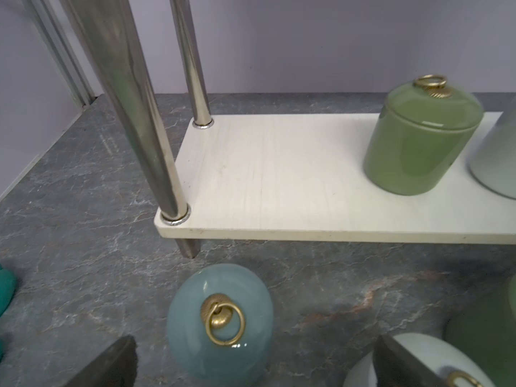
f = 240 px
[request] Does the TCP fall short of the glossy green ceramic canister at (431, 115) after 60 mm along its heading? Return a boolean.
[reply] True
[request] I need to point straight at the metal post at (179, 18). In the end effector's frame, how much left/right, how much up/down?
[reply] The in-plane displacement from the gripper axis to the metal post at (179, 18) amounts to 72 mm to the left and 143 mm up.
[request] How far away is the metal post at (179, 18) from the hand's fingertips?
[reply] The fingertips are 296 mm from the metal post at (179, 18).
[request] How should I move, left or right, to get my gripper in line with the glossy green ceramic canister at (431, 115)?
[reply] right
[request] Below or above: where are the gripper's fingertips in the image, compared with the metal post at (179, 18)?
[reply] In the image, the gripper's fingertips are below the metal post at (179, 18).
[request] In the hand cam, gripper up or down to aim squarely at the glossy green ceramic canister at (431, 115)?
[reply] Head up to aim at the glossy green ceramic canister at (431, 115).
